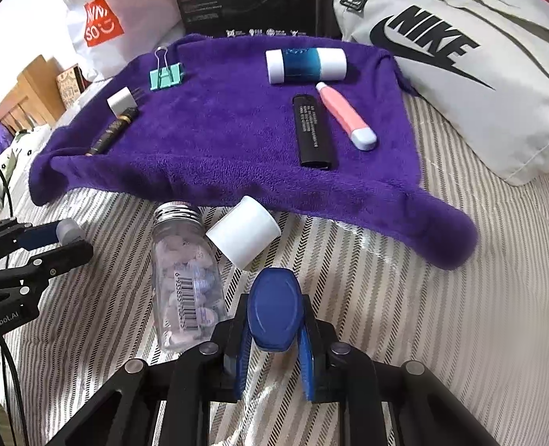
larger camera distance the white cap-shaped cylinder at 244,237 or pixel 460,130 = pixel 460,130
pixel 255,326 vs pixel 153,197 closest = pixel 255,326
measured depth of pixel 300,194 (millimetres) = 127
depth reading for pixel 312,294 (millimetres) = 129
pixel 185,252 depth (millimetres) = 119
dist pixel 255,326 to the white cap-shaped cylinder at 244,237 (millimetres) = 46
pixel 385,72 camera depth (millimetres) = 177
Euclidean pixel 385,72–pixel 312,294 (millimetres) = 202
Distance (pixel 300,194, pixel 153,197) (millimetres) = 108
